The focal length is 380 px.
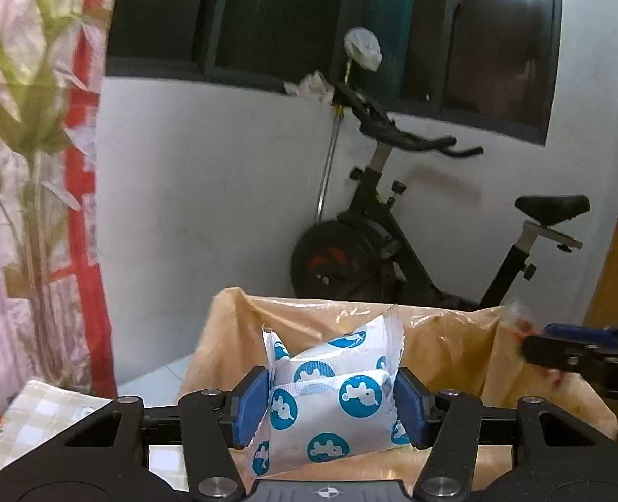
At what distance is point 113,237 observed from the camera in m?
0.980

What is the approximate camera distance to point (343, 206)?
1681 millimetres

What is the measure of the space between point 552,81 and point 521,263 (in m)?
0.700

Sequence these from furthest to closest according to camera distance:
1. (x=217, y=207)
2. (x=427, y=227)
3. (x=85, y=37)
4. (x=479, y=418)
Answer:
(x=427, y=227)
(x=217, y=207)
(x=85, y=37)
(x=479, y=418)

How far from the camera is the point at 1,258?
40.4 centimetres

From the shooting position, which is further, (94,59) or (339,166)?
(339,166)

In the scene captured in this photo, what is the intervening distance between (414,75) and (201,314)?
1.355 metres

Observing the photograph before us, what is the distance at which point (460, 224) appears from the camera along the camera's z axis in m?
1.373

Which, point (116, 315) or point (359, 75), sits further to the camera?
point (359, 75)

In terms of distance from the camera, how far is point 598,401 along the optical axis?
208 millimetres

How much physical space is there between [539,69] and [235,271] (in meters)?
1.407

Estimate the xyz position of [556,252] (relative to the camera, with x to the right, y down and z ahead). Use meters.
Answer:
(0.860, -0.015, 1.128)

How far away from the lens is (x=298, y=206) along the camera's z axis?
1603 mm

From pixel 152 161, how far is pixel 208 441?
1.093 meters

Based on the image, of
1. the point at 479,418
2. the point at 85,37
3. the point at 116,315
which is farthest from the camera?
the point at 116,315

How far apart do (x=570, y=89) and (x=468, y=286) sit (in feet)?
2.818

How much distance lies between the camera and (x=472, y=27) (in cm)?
130.1

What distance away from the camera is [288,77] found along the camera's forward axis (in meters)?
1.512

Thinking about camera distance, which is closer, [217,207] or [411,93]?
[217,207]

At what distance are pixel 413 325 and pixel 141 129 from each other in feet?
3.099

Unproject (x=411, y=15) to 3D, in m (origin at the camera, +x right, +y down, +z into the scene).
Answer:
(0.466, -1.137, 1.515)

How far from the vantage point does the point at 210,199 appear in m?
1.241

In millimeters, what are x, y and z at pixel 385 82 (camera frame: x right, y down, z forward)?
(343, -790, 1629)
